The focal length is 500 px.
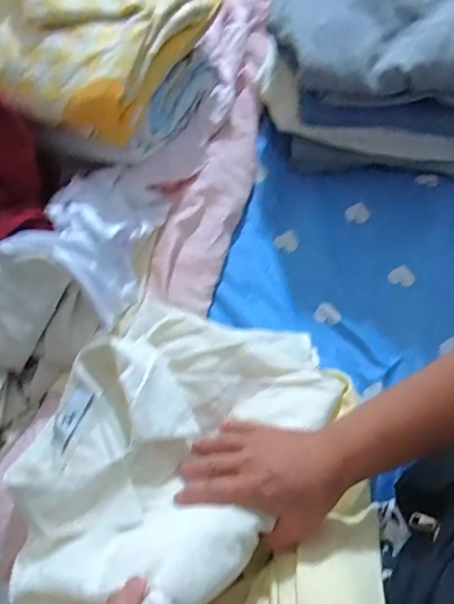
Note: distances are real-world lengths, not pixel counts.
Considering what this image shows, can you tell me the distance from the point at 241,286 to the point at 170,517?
28.3cm

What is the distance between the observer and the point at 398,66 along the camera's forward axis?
0.518m

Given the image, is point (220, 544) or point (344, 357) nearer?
point (220, 544)

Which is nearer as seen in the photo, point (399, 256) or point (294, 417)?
point (294, 417)

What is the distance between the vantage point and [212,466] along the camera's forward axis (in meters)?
0.444

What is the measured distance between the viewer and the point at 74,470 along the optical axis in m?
0.434

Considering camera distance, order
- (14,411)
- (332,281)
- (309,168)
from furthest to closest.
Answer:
(309,168) → (332,281) → (14,411)

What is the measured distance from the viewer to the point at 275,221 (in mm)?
642

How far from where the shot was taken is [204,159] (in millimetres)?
652

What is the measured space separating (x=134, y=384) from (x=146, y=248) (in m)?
0.183

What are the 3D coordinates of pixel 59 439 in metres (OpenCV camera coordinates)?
(-0.153, 0.128, 0.462)

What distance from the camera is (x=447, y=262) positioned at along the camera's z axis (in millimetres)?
615

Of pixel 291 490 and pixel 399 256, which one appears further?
pixel 399 256

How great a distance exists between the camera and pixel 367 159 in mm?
665

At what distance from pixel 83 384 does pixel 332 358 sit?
10.55 inches

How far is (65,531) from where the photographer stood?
41.8 centimetres

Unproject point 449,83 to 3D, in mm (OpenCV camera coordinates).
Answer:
(227, -220, 516)

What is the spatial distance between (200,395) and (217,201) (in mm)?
249

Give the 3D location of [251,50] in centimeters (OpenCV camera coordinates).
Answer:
(3.8, -35.4, 74.8)

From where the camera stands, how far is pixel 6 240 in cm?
50.7

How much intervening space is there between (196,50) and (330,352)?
442 millimetres

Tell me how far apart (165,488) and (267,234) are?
1.083 ft

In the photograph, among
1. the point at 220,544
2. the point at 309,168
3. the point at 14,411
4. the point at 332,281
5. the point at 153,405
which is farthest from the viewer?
the point at 309,168
